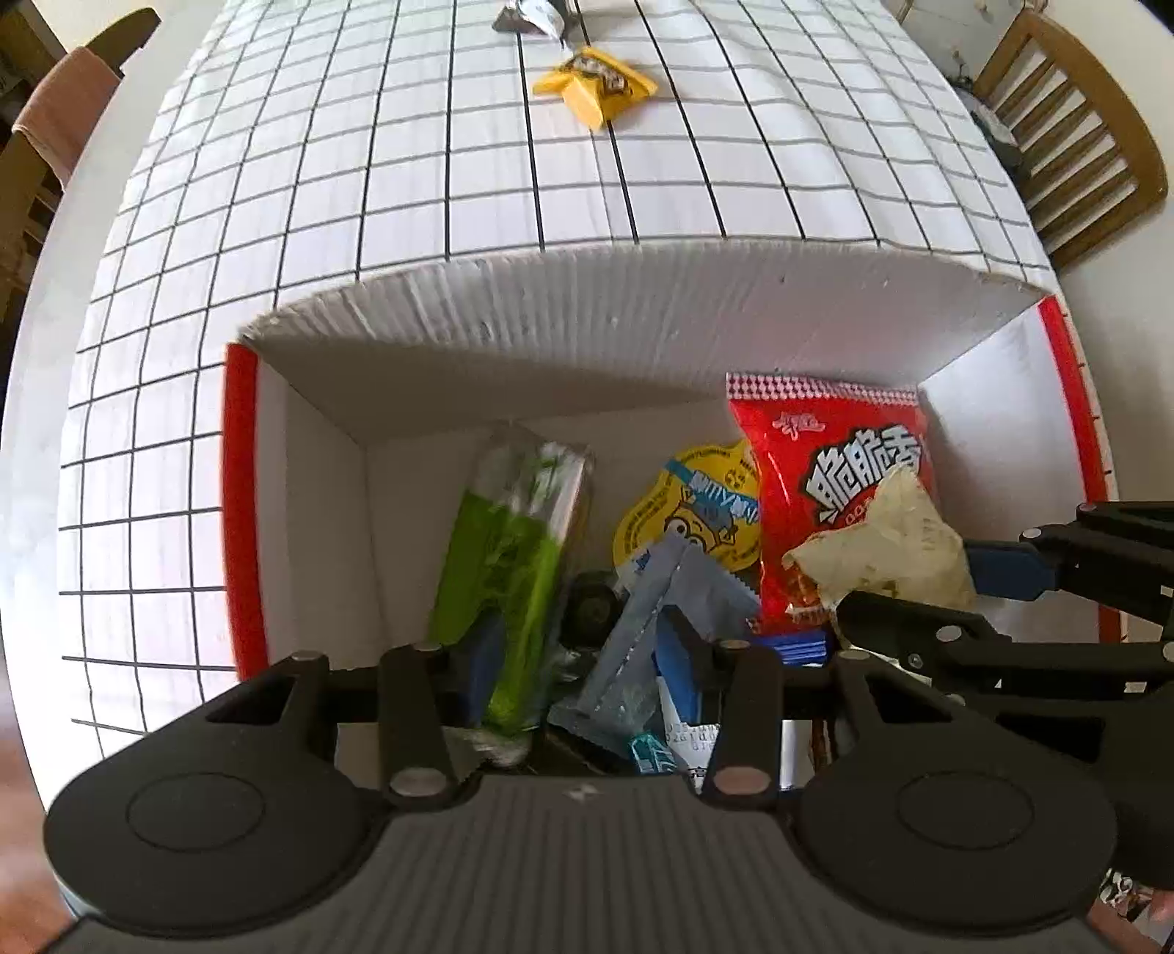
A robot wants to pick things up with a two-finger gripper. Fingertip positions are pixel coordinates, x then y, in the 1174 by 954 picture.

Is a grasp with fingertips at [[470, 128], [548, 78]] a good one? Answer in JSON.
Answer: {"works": false, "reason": "finger_hits_object"}

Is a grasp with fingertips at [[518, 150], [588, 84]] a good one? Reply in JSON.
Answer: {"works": false, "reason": "finger_hits_object"}

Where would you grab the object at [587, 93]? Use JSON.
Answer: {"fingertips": [[540, 112], [633, 65]]}

